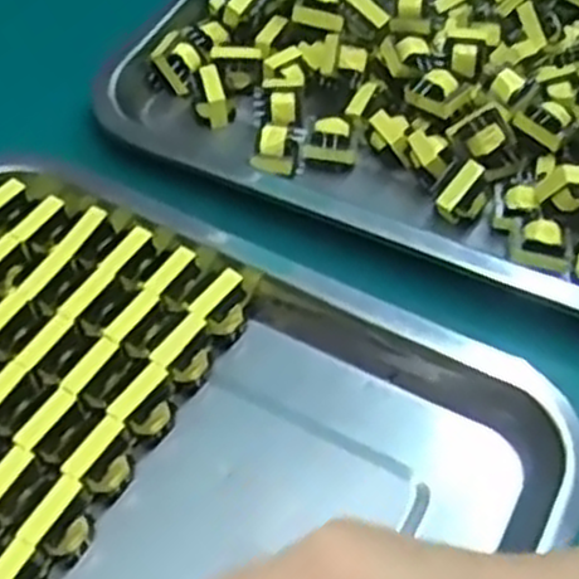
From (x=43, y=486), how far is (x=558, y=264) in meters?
0.22

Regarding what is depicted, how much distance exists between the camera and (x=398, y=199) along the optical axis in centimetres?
43.2

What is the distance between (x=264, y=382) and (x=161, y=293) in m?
0.05

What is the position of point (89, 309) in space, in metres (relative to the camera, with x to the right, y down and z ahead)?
(-0.076, 0.007, 0.375)

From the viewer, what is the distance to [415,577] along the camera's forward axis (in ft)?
0.75

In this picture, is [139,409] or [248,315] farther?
[248,315]

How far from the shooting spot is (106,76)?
449mm

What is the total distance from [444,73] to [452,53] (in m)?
0.01

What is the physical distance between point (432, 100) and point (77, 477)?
22.1 centimetres

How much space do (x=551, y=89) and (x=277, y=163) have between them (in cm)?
13.1

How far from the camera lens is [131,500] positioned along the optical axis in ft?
1.19

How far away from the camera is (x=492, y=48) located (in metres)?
0.44

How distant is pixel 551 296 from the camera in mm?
380

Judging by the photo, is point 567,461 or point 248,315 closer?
point 567,461

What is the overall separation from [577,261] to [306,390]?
0.407ft

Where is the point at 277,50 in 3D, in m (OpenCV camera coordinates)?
(-0.006, -0.117, 0.462)

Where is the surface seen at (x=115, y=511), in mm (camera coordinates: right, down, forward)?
(-63, 80, 363)

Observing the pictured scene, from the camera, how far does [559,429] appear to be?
34.6 centimetres

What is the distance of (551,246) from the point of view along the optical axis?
39.6cm

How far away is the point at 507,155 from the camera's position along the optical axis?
0.43 meters

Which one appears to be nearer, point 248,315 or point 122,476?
point 122,476
